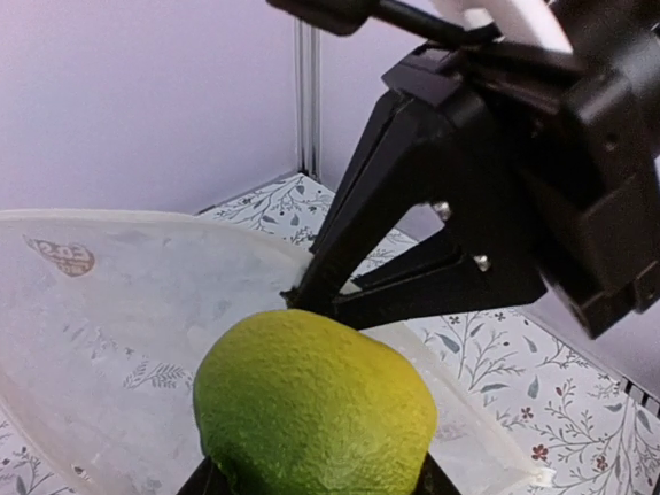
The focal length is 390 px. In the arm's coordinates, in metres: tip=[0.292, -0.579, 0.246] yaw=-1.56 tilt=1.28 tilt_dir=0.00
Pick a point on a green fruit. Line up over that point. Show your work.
Green fruit: pixel (316, 418)
Where the gripper would land: (318, 468)
Gap right in the picture ≈ -0.002 m
Gap up in the picture ≈ 0.002 m
Picture right, in the arm's axes = (cos(yaw), sin(yaw)) = (cos(-1.56), sin(-1.56)) = (0.011, -1.000)
Picture up, in the arm's axes = (-sin(yaw), cos(yaw)) = (1.000, 0.011)
Move = gap right × picture right + gap up × picture up = -0.002 × (0.011, -1.000) + 0.002 × (1.000, 0.011) = (0.002, 0.002) m
Target = tip + move = (0.292, -0.579) + (0.002, 0.002) = (0.294, -0.577) m
Distance to move = √(0.002² + 0.002²) = 0.003 m
Lined up to begin with (within 0.02 m)? 0.003 < 0.02, so yes
